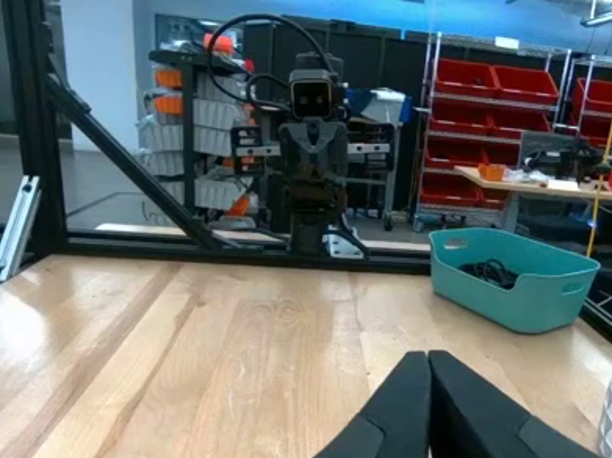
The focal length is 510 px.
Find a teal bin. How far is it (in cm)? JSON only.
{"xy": [534, 307], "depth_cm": 56.7}
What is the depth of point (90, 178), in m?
4.43
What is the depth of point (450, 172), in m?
4.37
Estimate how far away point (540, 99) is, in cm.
418.4
